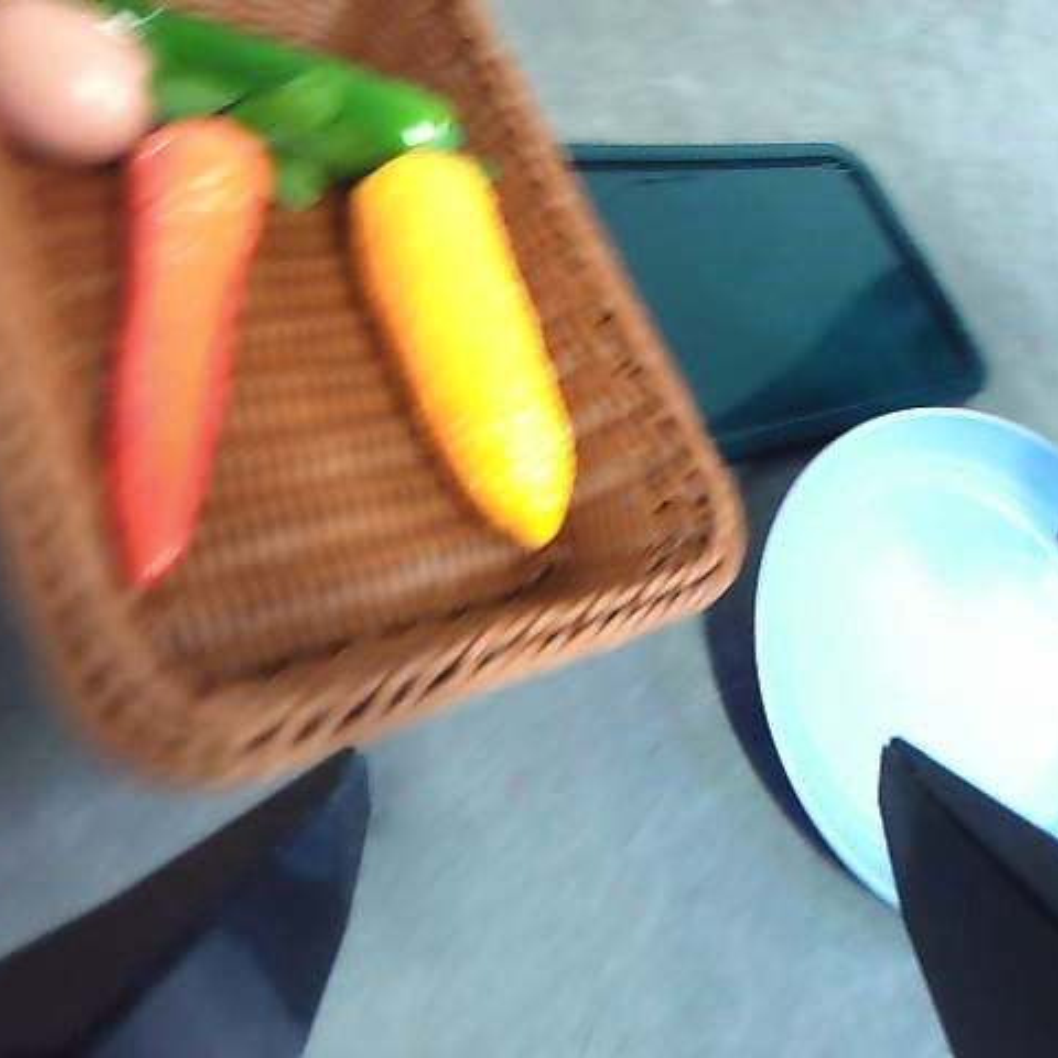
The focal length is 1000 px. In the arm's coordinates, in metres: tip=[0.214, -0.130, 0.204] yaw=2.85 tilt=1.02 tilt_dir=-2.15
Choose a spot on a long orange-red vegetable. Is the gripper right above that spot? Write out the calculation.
Long orange-red vegetable: pixel (175, 329)
Where the gripper would land: (328, 1012)
Error right in the picture ≈ -0.081 m
Error up in the picture ≈ 0.163 m
Picture right, in the arm's axes = (cos(yaw), sin(yaw)) = (cos(2.85), sin(2.85)) = (-0.958, 0.287)
Picture up, in the arm's axes = (-sin(yaw), cos(yaw)) = (-0.287, -0.958)
Move = error right · picture right + error up · picture up = -0.081 · (-0.958, 0.287) + 0.163 · (-0.287, -0.958) = (0.031, -0.179) m
Target = tip + move = (0.214, -0.130) + (0.031, -0.179) = (0.245, -0.309) m
Length of the move = √(0.031² + (-0.179)²) = 0.182 m
Lined up (within 0.02 m)? 0.182 ≥ 0.02, so no
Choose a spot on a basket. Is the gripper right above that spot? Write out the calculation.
Basket: pixel (655, 472)
Where the gripper would land: (328, 1012)
Error right in the picture ≈ 0.069 m
Error up in the picture ≈ 0.157 m
Picture right, in the arm's axes = (cos(yaw), sin(yaw)) = (cos(2.85), sin(2.85)) = (-0.958, 0.287)
Picture up, in the arm's axes = (-sin(yaw), cos(yaw)) = (-0.287, -0.958)
Move = error right · picture right + error up · picture up = 0.069 · (-0.958, 0.287) + 0.157 · (-0.287, -0.958) = (-0.111, -0.131) m
Target = tip + move = (0.214, -0.130) + (-0.111, -0.131) = (0.103, -0.261) m
Length of the move = √((-0.111)² + (-0.131)²) = 0.172 m
Lined up (within 0.02 m)? 0.172 ≥ 0.02, so no
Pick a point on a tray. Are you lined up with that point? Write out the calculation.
Tray: pixel (776, 274)
Where the gripper would land: (328, 1012)
Error right in the picture ≈ 0.160 m
Error up in the picture ≈ 0.338 m
Picture right, in the arm's axes = (cos(yaw), sin(yaw)) = (cos(2.85), sin(2.85)) = (-0.958, 0.287)
Picture up, in the arm's axes = (-sin(yaw), cos(yaw)) = (-0.287, -0.958)
Move = error right · picture right + error up · picture up = 0.160 · (-0.958, 0.287) + 0.338 · (-0.287, -0.958) = (-0.250, -0.278) m
Target = tip + move = (0.214, -0.130) + (-0.250, -0.278) = (-0.036, -0.408) m
Length of the move = √((-0.250)² + (-0.278)²) = 0.374 m
Lined up (within 0.02 m)? 0.374 ≥ 0.02, so no
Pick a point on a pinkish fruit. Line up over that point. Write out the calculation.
Pinkish fruit: pixel (56, 76)
Where the gripper would land: (328, 1012)
Error right in the picture ≈ -0.132 m
Error up in the picture ≈ 0.234 m
Picture right, in the arm's axes = (cos(yaw), sin(yaw)) = (cos(2.85), sin(2.85)) = (-0.958, 0.287)
Picture up, in the arm's axes = (-sin(yaw), cos(yaw)) = (-0.287, -0.958)
Move = error right · picture right + error up · picture up = -0.132 · (-0.958, 0.287) + 0.234 · (-0.287, -0.958) = (0.059, -0.262) m
Target = tip + move = (0.214, -0.130) + (0.059, -0.262) = (0.273, -0.392) m
Length of the move = √(0.059² + (-0.262)²) = 0.269 m
Lined up to begin with (within 0.02 m)? 0.269 ≥ 0.02, so no
